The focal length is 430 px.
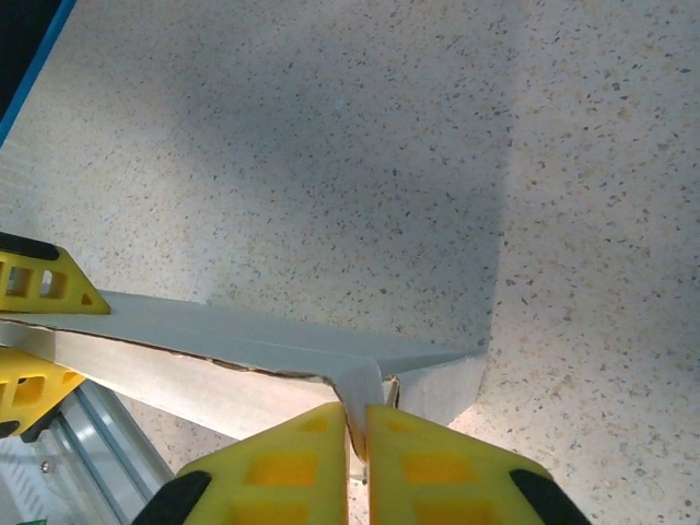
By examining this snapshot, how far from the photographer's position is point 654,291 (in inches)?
7.53

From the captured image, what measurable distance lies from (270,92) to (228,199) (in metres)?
0.090

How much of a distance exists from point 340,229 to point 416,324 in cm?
8.0

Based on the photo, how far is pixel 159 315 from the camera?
19.0 centimetres

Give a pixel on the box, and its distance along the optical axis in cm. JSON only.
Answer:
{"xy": [220, 362], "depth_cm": 11.4}

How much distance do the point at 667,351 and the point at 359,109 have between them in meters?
0.221

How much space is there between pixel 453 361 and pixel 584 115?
15.0 centimetres

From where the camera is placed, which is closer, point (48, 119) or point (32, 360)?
point (32, 360)

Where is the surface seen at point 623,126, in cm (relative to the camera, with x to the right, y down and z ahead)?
(13.6, -7.0, 21.1)

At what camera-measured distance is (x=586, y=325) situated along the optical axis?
0.659 ft

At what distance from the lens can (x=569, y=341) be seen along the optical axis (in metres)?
0.203

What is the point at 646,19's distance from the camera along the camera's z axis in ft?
0.710

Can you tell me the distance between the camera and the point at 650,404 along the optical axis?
0.602ft

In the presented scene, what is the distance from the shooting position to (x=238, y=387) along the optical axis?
0.370 ft

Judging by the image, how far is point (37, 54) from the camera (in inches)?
22.33

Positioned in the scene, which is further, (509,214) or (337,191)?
(337,191)

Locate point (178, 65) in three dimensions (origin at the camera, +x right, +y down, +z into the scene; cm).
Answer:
(-16.1, -18.9, 39.6)

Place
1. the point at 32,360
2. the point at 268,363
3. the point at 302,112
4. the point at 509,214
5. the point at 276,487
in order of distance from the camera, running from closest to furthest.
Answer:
the point at 276,487
the point at 268,363
the point at 32,360
the point at 509,214
the point at 302,112
